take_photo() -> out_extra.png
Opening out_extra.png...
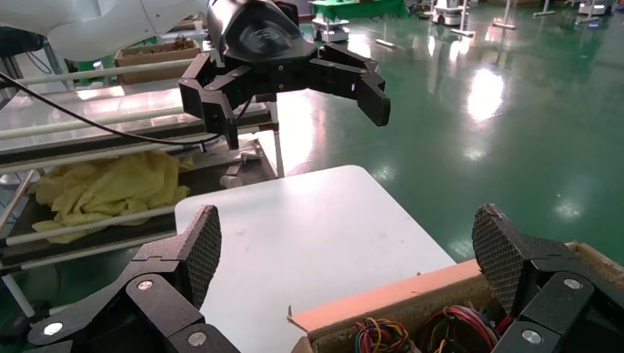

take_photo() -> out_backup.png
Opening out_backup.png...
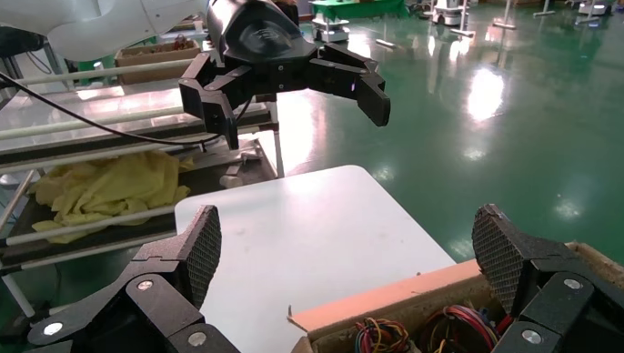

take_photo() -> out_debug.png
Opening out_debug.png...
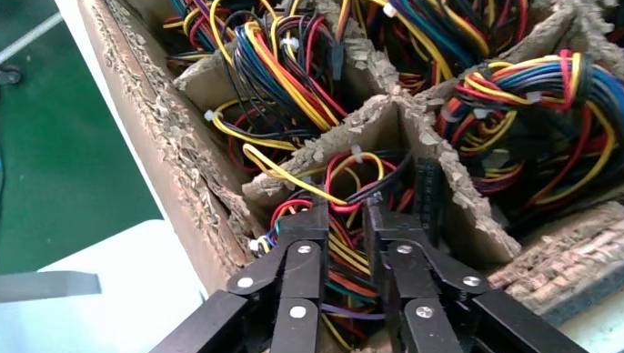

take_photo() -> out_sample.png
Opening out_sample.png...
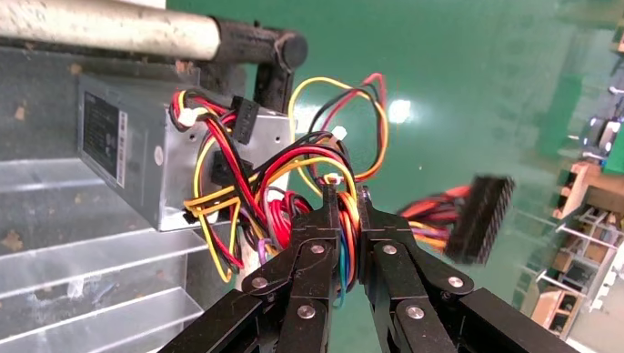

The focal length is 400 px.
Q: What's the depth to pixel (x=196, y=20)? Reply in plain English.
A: Seen from the camera, pixel (x=196, y=20) lies at a depth of 264 millimeters.
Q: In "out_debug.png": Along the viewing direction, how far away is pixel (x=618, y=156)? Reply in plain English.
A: Along the camera's viewing axis, pixel (x=618, y=156) is 167 millimeters out.
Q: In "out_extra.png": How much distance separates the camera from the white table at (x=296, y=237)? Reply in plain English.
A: The white table at (x=296, y=237) sits 897 millimeters from the camera.
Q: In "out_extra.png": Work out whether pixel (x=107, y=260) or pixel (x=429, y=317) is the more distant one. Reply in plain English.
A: Given pixel (x=107, y=260) and pixel (x=429, y=317), the farther one from the lens is pixel (x=107, y=260).
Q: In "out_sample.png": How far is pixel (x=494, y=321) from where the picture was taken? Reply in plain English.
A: From the lens, pixel (x=494, y=321) is about 85 millimeters away.
